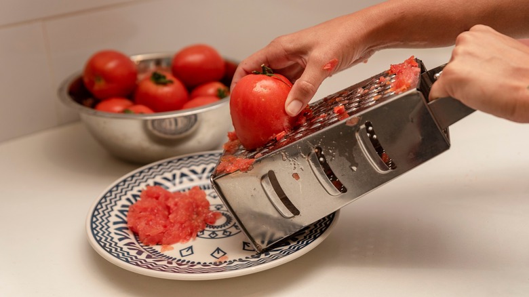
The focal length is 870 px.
For my lab report, what is the width of the red tomato at 260,108? Tell me briefly.
Answer:
roughly 7.1 cm
will need to grip the stainless steel grater at 337,154, how wide is it
Tell me briefly.
Answer:
Just about 8.4 cm.
How far away does the stainless steel bowl at 149,126 sit from the point where this was shot? Tell me briefly.
Answer:
89.5 cm from the camera.
